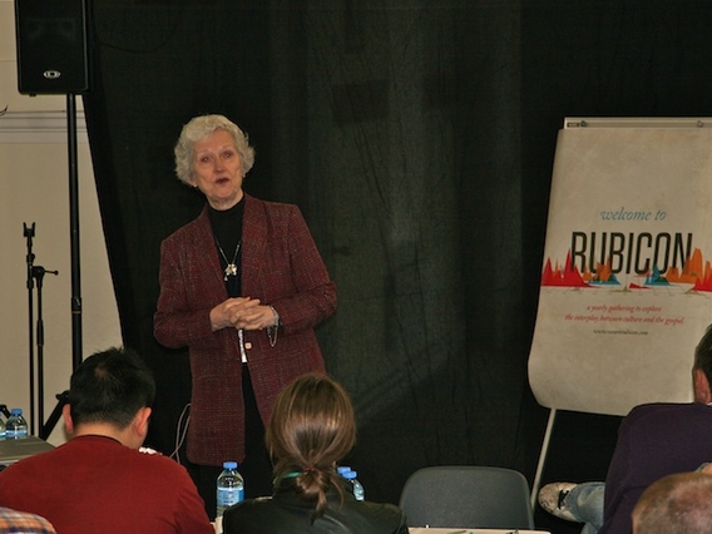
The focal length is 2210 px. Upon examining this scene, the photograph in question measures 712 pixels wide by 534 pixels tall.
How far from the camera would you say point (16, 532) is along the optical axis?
3543 mm

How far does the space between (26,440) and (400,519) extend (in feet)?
8.56

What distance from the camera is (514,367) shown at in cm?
957

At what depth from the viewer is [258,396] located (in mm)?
7577

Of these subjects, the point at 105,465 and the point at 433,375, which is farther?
the point at 433,375

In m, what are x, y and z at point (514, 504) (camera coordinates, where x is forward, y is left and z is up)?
(6.69, -0.48, -0.72)

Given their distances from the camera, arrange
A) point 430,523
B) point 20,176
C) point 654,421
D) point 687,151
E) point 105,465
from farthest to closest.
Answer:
point 20,176 > point 687,151 > point 430,523 > point 654,421 > point 105,465

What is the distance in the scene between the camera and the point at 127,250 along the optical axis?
9.65m

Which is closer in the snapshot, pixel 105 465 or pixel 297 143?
pixel 105 465

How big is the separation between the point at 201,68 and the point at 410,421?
1789 mm

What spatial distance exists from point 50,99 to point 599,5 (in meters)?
3.07

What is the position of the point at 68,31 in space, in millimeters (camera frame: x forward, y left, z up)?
(9244, 1202, 982)

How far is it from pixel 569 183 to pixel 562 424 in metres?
1.25

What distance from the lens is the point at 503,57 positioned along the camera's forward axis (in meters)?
9.28

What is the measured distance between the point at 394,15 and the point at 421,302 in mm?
1250

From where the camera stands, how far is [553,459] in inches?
374

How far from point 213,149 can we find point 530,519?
1957 millimetres

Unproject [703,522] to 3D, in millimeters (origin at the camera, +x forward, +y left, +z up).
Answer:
(3100, -488, -358)

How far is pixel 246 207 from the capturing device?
7839 millimetres

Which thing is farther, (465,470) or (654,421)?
(465,470)

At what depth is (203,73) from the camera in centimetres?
953

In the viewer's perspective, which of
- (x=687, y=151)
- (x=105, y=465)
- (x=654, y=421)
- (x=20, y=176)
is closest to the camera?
(x=105, y=465)

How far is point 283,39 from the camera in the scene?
945 cm
